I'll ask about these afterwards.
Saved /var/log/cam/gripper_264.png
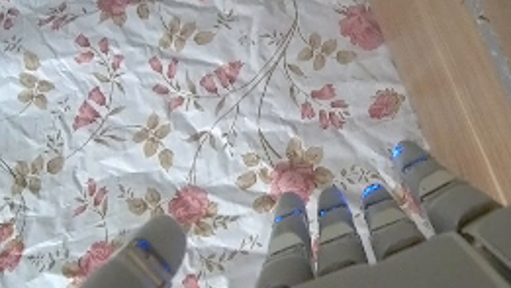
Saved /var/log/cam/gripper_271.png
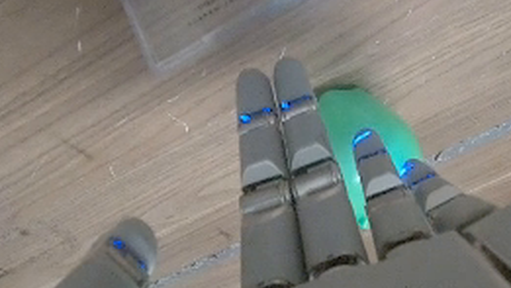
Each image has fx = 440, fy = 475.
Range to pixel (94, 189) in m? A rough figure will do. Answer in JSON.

{"answer_m": 0.31}

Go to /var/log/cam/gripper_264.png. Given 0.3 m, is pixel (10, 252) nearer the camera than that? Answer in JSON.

{"answer": false}

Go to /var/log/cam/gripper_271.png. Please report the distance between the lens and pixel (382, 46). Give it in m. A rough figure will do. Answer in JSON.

{"answer_m": 0.25}

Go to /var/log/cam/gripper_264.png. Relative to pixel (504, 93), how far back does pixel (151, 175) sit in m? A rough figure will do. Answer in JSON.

{"answer_m": 0.28}

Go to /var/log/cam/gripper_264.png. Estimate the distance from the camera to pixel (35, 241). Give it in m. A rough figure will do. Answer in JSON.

{"answer_m": 0.57}

